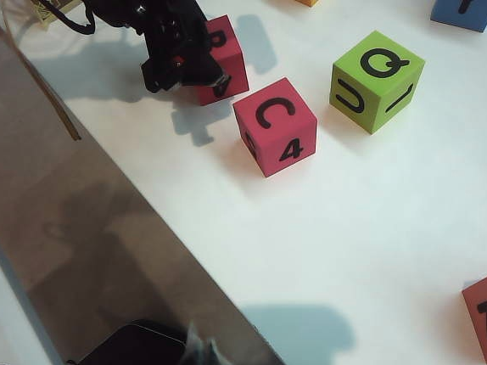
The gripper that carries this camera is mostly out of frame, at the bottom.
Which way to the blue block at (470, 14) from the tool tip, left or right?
My answer: right.
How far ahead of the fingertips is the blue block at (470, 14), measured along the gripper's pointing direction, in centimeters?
Around 34.1 cm forward.
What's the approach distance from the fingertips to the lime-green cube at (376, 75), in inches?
Around 10.0 in to go.
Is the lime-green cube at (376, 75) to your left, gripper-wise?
no
